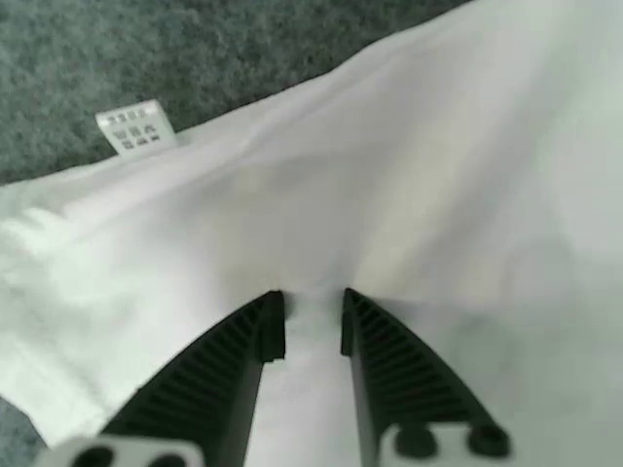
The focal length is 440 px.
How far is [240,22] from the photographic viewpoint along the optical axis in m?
0.138

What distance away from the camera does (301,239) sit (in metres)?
0.146

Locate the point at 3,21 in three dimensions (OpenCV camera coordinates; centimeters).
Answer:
(-9.7, -6.8, 13.8)

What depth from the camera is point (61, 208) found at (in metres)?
0.141

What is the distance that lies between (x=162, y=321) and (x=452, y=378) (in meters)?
0.098

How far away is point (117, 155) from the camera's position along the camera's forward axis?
5.71 inches

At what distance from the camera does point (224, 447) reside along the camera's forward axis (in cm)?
8.0

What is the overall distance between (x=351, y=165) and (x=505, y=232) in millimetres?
55

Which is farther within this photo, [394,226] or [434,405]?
[394,226]

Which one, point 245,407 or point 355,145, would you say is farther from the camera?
point 355,145

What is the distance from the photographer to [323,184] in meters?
0.144

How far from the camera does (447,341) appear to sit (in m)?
0.149

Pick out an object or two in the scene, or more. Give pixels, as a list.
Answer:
- small sewn label (133,127)

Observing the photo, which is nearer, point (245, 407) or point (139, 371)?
point (245, 407)

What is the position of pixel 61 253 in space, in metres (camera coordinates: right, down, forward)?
(-0.081, 0.006, 0.144)

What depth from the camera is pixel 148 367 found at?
0.151 m

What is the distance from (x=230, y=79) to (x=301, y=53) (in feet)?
0.080

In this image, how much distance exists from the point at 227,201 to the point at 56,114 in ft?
0.210
